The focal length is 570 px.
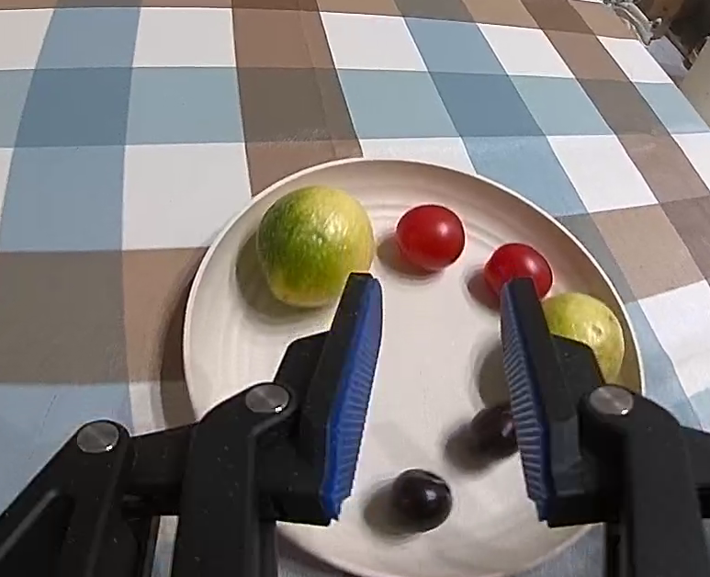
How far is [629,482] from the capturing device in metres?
0.07

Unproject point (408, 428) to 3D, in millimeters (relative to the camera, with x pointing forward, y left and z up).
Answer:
(230, -20, -59)

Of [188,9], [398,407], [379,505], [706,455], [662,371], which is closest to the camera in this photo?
[706,455]

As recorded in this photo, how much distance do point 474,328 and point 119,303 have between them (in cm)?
16.0

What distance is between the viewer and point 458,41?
0.39m

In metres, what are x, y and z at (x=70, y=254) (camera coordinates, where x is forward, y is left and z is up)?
(0.239, 0.132, 0.008)

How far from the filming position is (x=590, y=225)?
0.32 m

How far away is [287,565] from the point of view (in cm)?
19.6

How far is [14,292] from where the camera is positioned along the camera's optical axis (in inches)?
8.75

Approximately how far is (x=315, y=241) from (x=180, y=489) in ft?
0.49

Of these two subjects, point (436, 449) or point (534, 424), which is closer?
point (534, 424)

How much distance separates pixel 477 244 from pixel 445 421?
3.79 inches

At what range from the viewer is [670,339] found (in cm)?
28.3

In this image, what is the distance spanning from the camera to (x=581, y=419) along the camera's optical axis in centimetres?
8.0

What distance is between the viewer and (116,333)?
22.7cm

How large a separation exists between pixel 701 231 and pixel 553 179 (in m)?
0.12

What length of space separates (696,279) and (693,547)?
0.31 meters

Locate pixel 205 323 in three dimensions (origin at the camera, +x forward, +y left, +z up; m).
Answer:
(0.218, 0.059, -0.016)

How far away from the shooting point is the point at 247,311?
0.24 meters

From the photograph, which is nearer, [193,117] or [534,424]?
[534,424]

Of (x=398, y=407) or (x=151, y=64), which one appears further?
(x=151, y=64)

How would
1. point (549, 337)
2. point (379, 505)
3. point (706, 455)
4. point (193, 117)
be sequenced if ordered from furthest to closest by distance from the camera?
point (193, 117)
point (379, 505)
point (549, 337)
point (706, 455)

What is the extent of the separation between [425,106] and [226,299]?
7.44 inches
